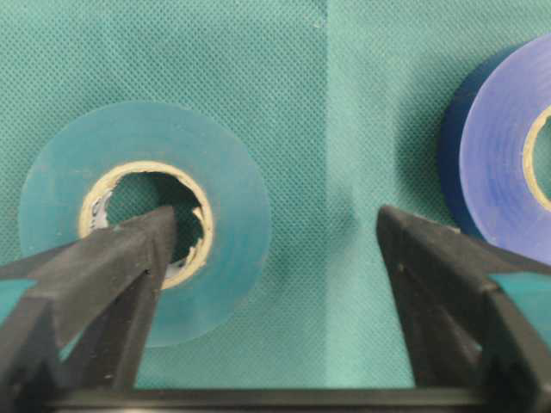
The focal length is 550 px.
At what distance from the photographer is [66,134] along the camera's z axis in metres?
0.16

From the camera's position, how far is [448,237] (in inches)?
5.11

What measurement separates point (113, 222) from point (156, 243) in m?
0.03

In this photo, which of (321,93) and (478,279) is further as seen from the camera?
(321,93)

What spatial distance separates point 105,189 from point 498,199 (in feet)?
0.38

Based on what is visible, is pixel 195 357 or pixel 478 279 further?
pixel 195 357

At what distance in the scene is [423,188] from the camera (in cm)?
18.1

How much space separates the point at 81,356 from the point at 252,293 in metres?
0.07

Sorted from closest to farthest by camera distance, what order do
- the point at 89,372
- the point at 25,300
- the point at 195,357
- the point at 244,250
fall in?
the point at 25,300
the point at 89,372
the point at 244,250
the point at 195,357

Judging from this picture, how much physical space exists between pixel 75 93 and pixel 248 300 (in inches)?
3.40

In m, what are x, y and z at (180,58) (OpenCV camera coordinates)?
(-0.027, -0.045, 0.172)

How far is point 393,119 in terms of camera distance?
6.99 inches

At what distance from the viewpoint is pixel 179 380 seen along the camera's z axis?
0.18m

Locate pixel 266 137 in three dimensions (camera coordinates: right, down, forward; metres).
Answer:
(0.000, -0.021, 0.176)

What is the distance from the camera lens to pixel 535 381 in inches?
3.14

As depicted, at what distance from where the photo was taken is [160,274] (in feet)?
0.53

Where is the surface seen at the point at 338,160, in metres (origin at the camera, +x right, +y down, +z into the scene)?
(0.023, -0.014, 0.178)

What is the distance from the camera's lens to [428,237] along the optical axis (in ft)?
0.42

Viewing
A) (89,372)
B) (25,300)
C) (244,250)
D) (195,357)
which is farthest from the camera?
(195,357)

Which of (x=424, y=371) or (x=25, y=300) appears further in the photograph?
(x=424, y=371)

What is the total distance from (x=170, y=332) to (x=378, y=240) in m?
0.07

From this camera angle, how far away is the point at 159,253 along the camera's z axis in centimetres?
16.0

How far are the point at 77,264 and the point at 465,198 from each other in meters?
0.11
